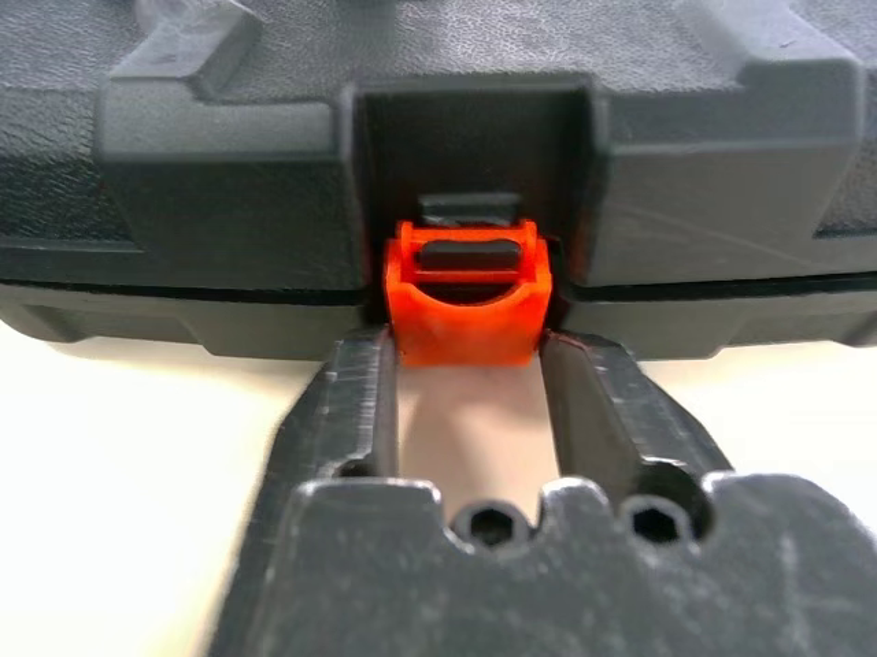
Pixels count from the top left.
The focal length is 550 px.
Input: Suppose the camera sits at the origin with axes x right, y down, z forward. Where, in cm, is the orange latch?
Output: (0.1, 0.1, 9.4)
